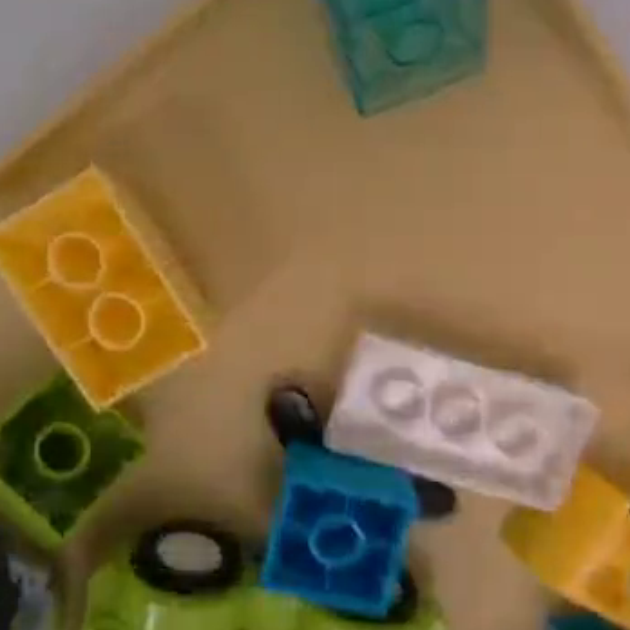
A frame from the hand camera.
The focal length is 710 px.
how far the yellow block at pixel (583, 547) from gripper fingers
[m] Roughly is fine. Format: JSON
=> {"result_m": 0.12}
